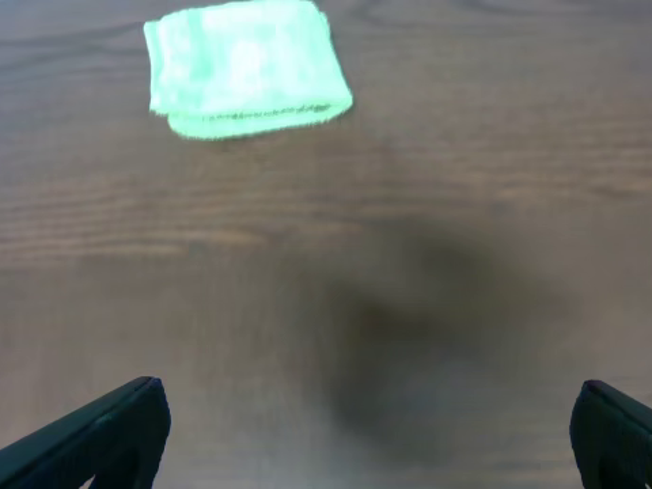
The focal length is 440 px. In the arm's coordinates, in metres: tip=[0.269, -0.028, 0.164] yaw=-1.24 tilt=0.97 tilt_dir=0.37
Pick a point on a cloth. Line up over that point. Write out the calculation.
Cloth: at (246, 69)
Going straight down, the gripper lands at: (376, 458)
Gap right in the picture ≈ -0.106 m
Gap up in the picture ≈ 0.284 m
Picture right, in the arm's axes = (cos(yaw), sin(yaw)) = (cos(-1.24), sin(-1.24)) = (0.325, -0.946)
Picture up, in the arm's axes = (-sin(yaw), cos(yaw)) = (0.946, 0.325)
Move = gap right × picture right + gap up × picture up = -0.106 × (0.325, -0.946) + 0.284 × (0.946, 0.325) = (0.234, 0.193) m
Target = tip + move = (0.269, -0.028) + (0.234, 0.193) = (0.503, 0.165) m
Distance to move = √(0.234² + 0.193²) = 0.303 m
Lined up before the move (within 0.02 m)? 0.303 ≥ 0.02, so no
